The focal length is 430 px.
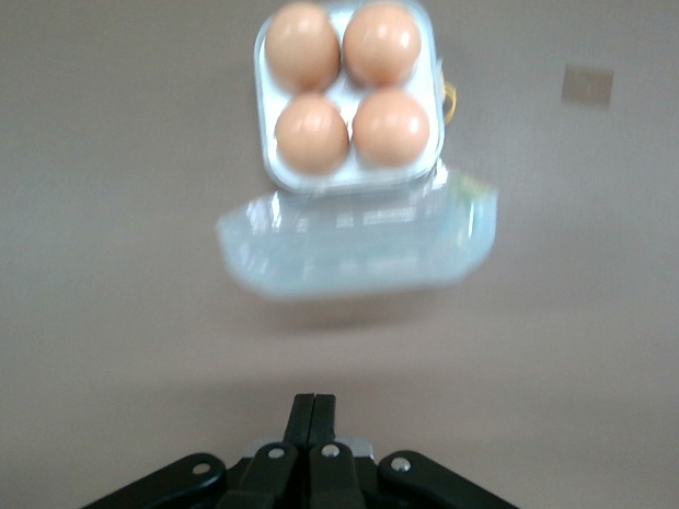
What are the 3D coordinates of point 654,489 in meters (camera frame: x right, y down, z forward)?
(0.178, 0.133, 0.236)

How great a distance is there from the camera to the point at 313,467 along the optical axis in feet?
0.36

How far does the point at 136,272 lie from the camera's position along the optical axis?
0.27 meters

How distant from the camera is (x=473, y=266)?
0.820 ft

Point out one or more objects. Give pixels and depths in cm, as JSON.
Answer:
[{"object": "lid", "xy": [360, 238], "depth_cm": 23.3}, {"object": "tray", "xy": [348, 178], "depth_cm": 22.8}]

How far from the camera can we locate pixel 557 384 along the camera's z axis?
0.24 metres

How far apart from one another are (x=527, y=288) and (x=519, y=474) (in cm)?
10.8

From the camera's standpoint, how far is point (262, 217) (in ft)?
0.84

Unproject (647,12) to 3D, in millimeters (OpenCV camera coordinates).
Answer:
(180, -141, 247)

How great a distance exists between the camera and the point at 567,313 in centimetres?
24.4

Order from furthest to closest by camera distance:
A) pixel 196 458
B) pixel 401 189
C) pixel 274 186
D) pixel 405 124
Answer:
pixel 274 186
pixel 401 189
pixel 405 124
pixel 196 458

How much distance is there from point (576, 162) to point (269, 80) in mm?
183

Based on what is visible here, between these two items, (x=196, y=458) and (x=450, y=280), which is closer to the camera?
(x=196, y=458)

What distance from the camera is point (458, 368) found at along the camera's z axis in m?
0.25

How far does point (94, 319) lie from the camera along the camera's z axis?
0.884 feet

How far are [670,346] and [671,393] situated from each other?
0.03 metres

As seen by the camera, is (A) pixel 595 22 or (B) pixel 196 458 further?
(A) pixel 595 22

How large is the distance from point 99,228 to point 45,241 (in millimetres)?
38
